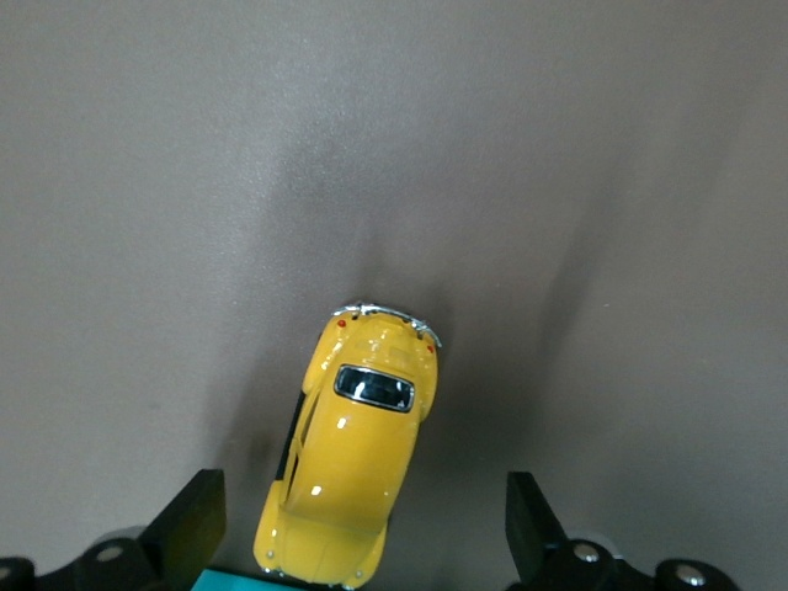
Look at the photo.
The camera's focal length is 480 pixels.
fingers -> the yellow beetle car: lateral, vertical, depth? No need to be exact. right 2mm, up 37mm, back 7mm
